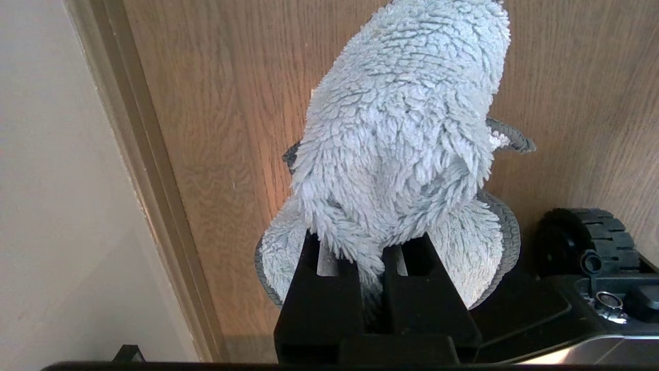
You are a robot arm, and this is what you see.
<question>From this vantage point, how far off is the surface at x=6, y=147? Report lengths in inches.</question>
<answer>12.2</answer>
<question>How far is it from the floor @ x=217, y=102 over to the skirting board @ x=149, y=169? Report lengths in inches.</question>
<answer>5.6</answer>
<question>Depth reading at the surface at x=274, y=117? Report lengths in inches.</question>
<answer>19.0</answer>
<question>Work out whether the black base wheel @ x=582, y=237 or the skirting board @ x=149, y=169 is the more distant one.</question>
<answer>skirting board</answer>
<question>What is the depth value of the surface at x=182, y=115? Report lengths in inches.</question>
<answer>19.3</answer>
